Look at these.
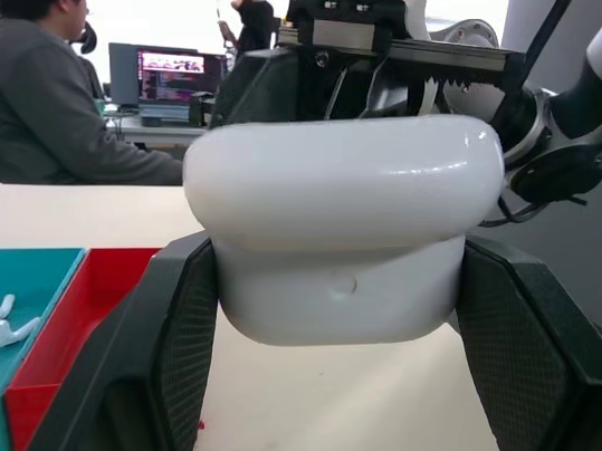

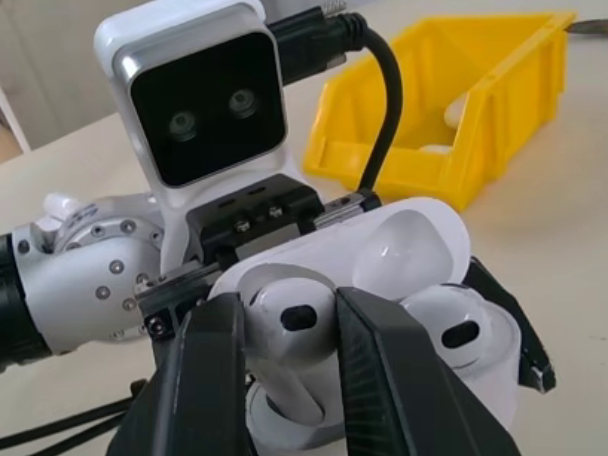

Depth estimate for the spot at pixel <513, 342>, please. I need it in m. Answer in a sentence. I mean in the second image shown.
From the lens, the spot at pixel <513, 342> is about 0.110 meters away.
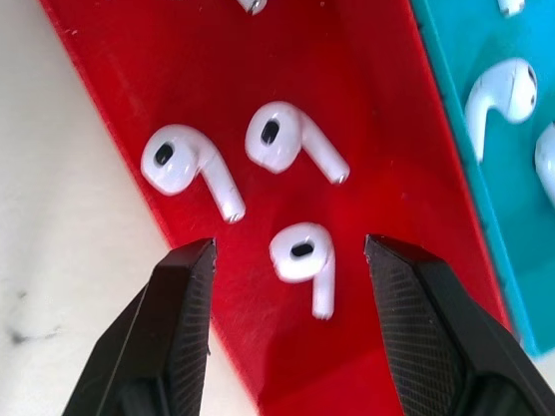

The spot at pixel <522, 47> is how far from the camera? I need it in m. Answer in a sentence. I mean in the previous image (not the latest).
The estimated depth of the spot at pixel <522, 47> from the camera is 0.400 meters.
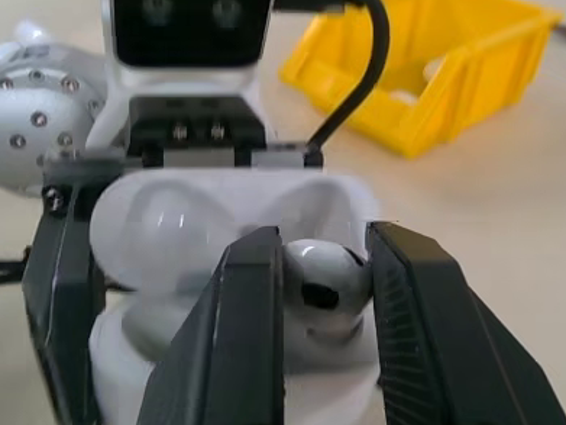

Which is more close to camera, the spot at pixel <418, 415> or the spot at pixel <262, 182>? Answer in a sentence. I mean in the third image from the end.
Looking at the spot at pixel <418, 415> and the spot at pixel <262, 182>, the camera sits closer to the spot at pixel <418, 415>.
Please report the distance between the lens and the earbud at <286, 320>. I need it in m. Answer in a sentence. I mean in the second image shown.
Along the camera's viewing axis, the earbud at <286, 320> is 0.099 meters out.
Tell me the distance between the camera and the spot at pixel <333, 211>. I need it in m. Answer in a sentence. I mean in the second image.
The camera is separated from the spot at pixel <333, 211> by 0.176 meters.
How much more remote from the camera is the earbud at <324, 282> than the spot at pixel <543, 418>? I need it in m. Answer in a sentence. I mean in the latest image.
The camera's distance to the earbud at <324, 282> is greater than its distance to the spot at pixel <543, 418> by 0.035 meters.
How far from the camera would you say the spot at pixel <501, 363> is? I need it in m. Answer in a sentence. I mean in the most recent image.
From the look of it, the spot at pixel <501, 363> is 0.064 meters from the camera.
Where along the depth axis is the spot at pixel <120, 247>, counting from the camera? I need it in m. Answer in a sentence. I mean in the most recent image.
The distance from the camera to the spot at pixel <120, 247> is 0.107 meters.
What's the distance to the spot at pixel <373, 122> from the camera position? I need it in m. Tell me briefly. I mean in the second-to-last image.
The spot at pixel <373, 122> sits 0.133 meters from the camera.
